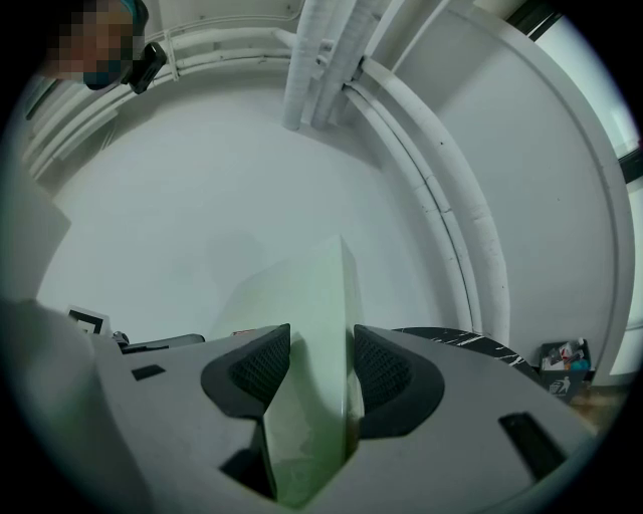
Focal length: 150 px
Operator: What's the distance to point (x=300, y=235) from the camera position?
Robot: 68 cm
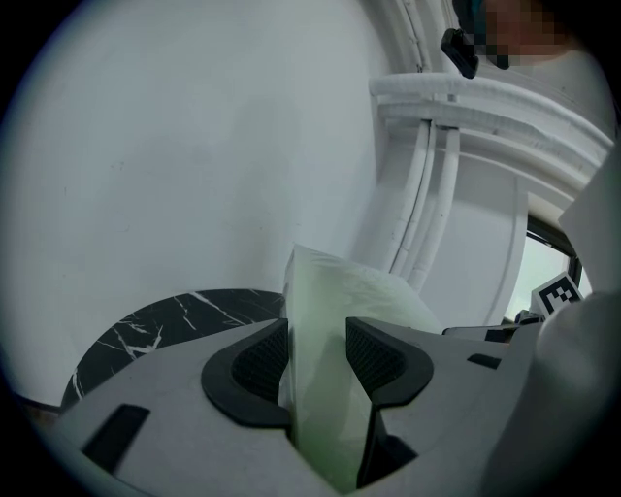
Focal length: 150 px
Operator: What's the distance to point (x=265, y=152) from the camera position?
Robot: 38 cm
